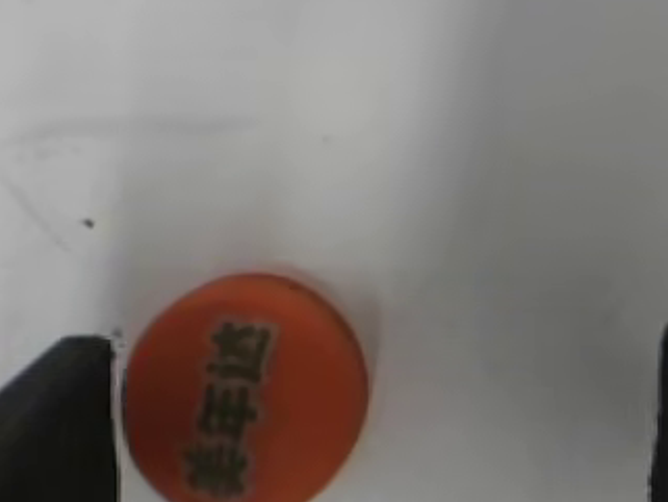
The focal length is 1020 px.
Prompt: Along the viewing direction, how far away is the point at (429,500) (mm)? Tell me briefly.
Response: Depth: 133 millimeters.

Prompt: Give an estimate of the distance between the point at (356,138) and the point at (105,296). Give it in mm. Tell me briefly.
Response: 39 millimeters

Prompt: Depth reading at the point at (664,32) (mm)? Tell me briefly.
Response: 122 millimeters or so.

